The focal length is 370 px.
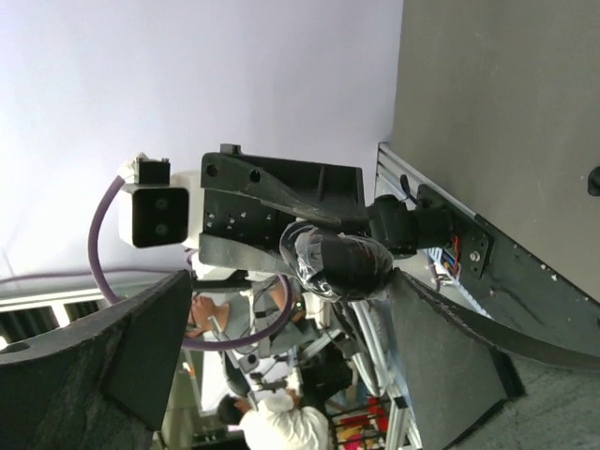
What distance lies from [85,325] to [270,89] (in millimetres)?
696

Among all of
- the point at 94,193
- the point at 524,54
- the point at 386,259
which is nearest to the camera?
the point at 386,259

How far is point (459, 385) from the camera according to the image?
0.081 metres

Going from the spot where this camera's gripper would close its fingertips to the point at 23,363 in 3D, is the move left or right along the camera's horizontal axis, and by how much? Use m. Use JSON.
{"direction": "left", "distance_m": 0.041}

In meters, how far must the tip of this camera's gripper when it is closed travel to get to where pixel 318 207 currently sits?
0.040

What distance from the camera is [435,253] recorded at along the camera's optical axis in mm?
627

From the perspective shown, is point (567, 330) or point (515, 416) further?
point (567, 330)

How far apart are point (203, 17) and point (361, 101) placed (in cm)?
33.8

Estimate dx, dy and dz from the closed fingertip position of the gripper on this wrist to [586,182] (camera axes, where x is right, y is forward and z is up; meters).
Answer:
(0.271, 0.190, 0.063)

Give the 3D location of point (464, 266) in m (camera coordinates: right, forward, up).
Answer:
(0.241, 0.536, -0.057)

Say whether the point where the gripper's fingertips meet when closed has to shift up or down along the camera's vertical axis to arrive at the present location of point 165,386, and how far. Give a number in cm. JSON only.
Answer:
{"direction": "down", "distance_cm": 2.9}

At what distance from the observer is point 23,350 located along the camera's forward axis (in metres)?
0.071

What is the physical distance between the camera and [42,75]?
0.636 metres

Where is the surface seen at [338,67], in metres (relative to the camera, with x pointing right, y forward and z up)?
(0.077, 0.719, 0.317)

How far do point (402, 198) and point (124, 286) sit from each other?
0.658 metres

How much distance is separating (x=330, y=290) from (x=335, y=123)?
68.8cm

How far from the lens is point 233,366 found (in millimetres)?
737

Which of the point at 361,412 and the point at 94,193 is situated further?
the point at 361,412

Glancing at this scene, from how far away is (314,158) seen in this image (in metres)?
0.806

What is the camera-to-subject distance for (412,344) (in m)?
0.113

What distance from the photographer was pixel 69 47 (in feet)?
2.047

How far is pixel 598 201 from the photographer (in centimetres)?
32.9

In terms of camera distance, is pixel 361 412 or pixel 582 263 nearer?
pixel 582 263

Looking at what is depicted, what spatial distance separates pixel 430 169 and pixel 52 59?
676mm

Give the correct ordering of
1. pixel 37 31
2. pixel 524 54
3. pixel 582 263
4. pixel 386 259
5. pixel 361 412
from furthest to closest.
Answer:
pixel 361 412, pixel 37 31, pixel 524 54, pixel 582 263, pixel 386 259

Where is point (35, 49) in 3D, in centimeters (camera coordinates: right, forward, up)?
(-44.9, 61.6, 30.3)

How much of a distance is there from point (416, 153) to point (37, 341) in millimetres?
657
